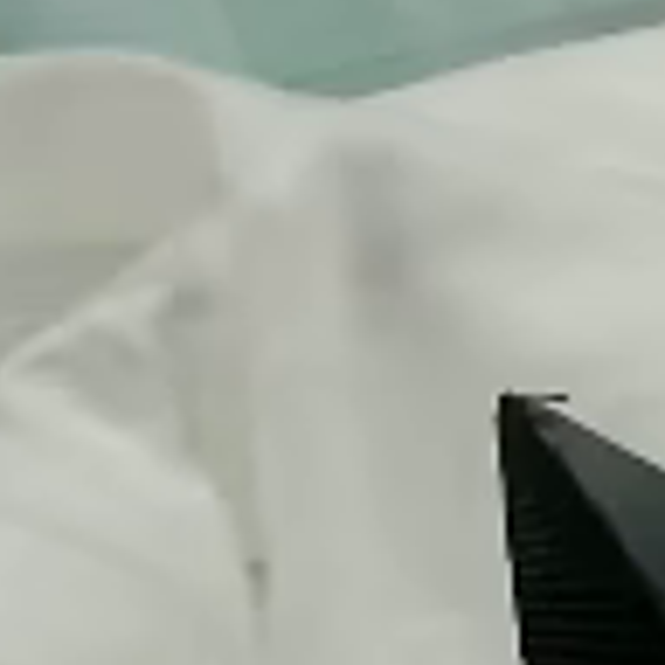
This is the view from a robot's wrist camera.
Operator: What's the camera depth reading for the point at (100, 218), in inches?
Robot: 13.0
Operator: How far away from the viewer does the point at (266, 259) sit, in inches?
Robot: 13.4
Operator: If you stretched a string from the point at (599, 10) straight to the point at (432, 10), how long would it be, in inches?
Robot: 1.6
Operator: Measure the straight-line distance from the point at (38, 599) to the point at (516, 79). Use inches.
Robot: 6.0
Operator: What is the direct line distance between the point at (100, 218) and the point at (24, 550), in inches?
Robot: 2.6
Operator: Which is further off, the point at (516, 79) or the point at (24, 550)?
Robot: point at (516, 79)
